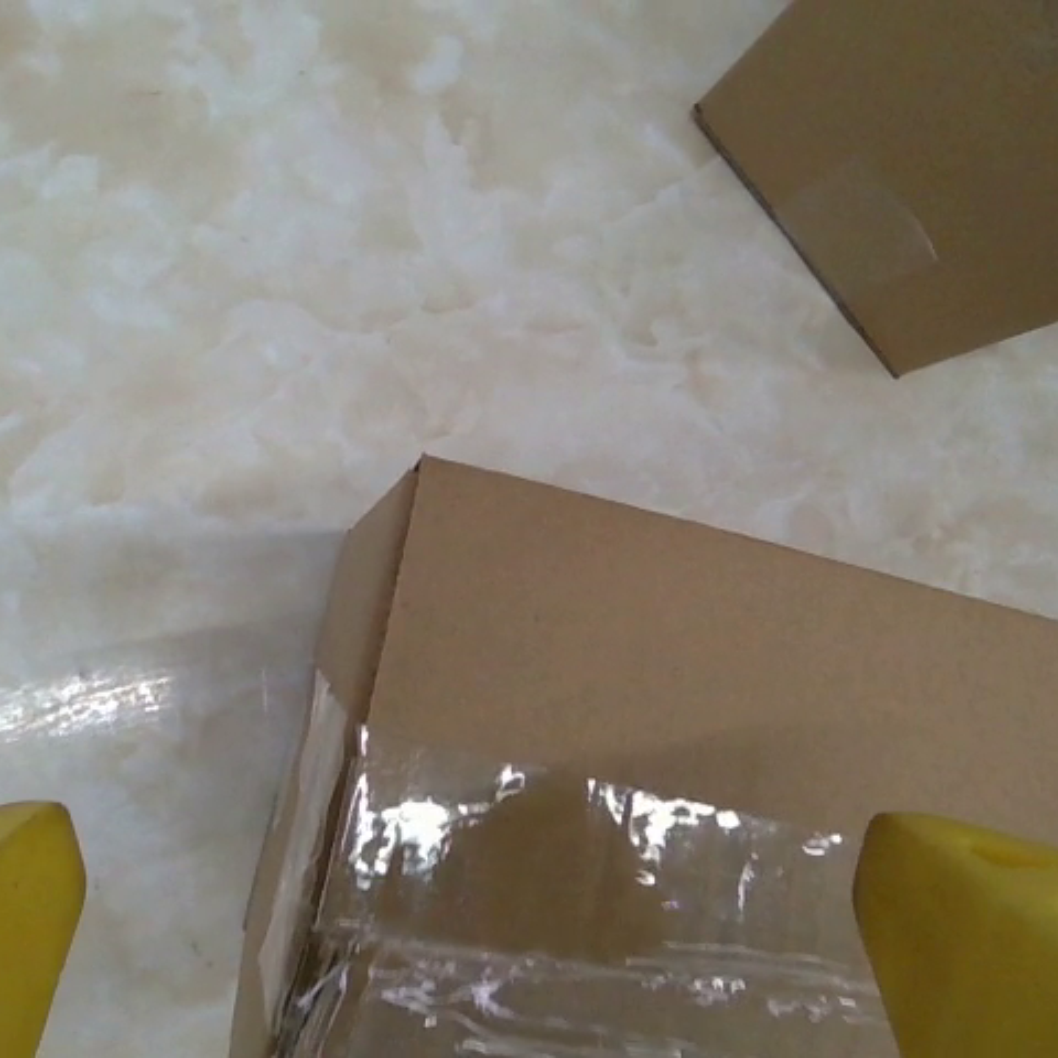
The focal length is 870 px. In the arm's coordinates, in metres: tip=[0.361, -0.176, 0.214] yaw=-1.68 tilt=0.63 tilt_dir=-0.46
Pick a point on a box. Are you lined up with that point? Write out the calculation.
Box: pixel (964, 159)
Going straight down, the gripper lands at: (415, 804)
Gap right in the picture ≈ 0.179 m
Gap up in the picture ≈ 0.168 m
Picture right, in the arm's axes = (cos(yaw), sin(yaw)) = (cos(-1.68), sin(-1.68)) = (-0.109, -0.994)
Picture up, in the arm's axes = (-sin(yaw), cos(yaw)) = (0.994, -0.109)
Move = gap right × picture right + gap up × picture up = 0.179 × (-0.109, -0.994) + 0.168 × (0.994, -0.109) = (0.147, -0.196) m
New position = tip + move = (0.361, -0.176) + (0.147, -0.196) = (0.508, -0.372) m
Distance to move = √(0.147² + (-0.196)²) = 0.245 m
Lined up (within 0.02 m)? 0.245 ≥ 0.02, so no
